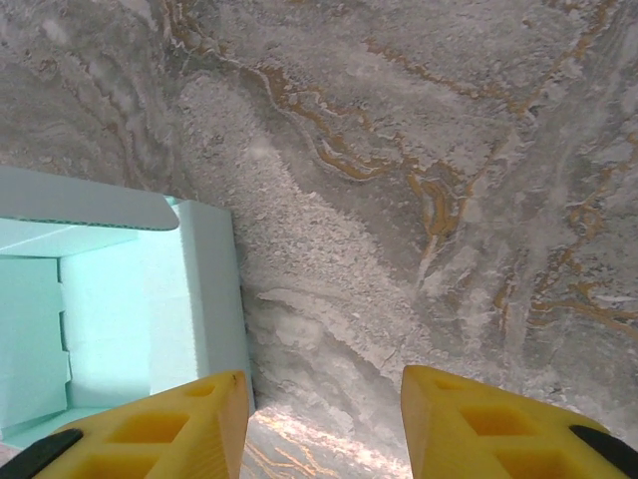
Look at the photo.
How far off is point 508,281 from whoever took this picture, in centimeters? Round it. 15 cm.
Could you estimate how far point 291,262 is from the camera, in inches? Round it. 7 in.
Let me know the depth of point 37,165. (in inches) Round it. 11 in.
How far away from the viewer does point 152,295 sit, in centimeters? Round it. 17 cm.
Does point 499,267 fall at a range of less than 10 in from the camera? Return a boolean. True
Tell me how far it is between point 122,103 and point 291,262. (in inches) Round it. 6 in.
